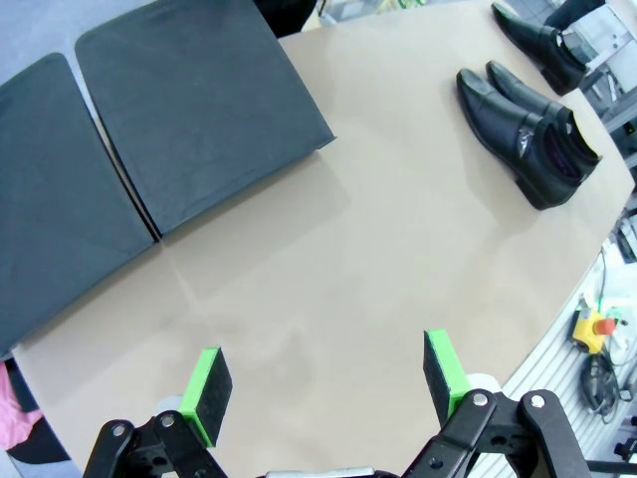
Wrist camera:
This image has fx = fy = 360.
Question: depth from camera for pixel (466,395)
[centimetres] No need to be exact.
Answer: Approx. 9 cm

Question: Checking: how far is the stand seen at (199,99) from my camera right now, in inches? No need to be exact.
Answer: Approx. 13 in

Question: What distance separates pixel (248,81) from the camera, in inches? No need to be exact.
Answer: Approx. 14 in

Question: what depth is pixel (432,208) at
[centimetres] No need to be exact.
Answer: Approx. 47 cm

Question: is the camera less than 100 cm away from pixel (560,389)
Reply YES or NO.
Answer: YES

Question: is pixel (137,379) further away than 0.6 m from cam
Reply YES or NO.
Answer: NO

